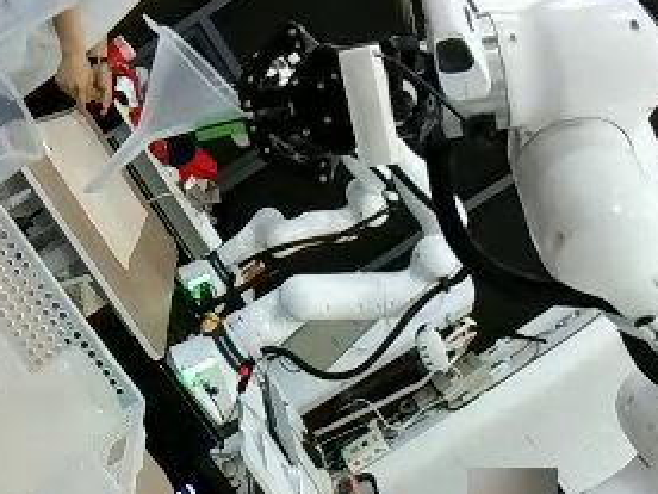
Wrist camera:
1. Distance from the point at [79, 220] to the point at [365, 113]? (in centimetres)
Around 148.6 centimetres.
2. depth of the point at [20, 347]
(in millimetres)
Close to 792 millimetres.
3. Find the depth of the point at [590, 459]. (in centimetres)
Around 389.0 centimetres.
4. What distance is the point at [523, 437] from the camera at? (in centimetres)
Roughly 438.2 centimetres.
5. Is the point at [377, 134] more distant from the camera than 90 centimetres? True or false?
false
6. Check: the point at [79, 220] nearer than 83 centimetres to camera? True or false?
false
